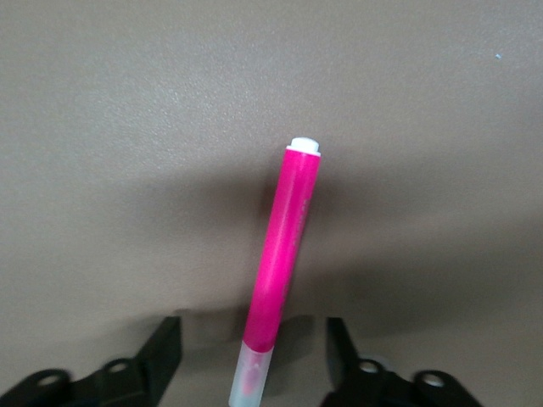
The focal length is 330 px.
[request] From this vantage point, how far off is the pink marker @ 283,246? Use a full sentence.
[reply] From where the picture was taken, the pink marker @ 283,246 is about 0.135 meters away.
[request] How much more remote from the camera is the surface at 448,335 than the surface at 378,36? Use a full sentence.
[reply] Behind the surface at 378,36, at a greater camera distance, sits the surface at 448,335, by 0.030 meters.
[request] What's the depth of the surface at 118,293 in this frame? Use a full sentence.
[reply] The surface at 118,293 sits 0.149 meters from the camera.
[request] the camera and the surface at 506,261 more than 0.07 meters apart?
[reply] yes
